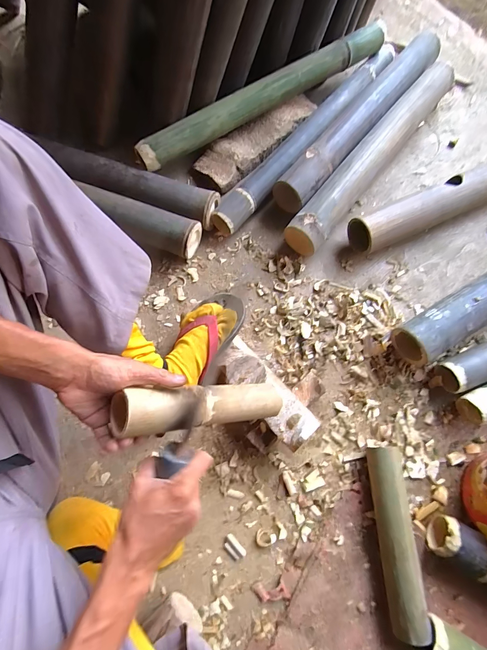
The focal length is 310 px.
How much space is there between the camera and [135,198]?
2.120ft

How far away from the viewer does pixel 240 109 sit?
650mm

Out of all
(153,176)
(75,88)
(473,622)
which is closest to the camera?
(473,622)

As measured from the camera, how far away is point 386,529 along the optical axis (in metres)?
0.466

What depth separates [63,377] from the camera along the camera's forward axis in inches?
12.11

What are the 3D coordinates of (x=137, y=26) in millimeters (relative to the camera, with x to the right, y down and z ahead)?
(-245, -691, 719)

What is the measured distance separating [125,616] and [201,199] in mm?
615

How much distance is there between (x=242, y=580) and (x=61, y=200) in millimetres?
597

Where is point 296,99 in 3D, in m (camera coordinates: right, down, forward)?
(0.125, -0.528, 0.726)

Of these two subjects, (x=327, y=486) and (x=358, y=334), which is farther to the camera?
(x=358, y=334)

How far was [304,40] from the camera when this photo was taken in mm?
652

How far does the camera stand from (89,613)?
10.38 inches

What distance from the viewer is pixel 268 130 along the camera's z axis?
705 mm

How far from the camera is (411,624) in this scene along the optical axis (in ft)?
1.438

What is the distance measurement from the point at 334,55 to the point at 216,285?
0.541 meters

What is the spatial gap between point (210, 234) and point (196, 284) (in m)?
0.119

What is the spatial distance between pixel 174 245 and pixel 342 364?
40.4 centimetres

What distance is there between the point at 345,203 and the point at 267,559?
657 mm

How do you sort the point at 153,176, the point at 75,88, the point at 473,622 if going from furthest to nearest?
the point at 75,88 → the point at 153,176 → the point at 473,622

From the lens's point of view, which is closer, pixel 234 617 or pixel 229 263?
pixel 234 617

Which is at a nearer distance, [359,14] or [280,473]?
[280,473]

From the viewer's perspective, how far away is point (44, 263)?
0.325m

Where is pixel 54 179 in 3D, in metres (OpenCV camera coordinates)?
(-0.196, -0.151, 0.322)
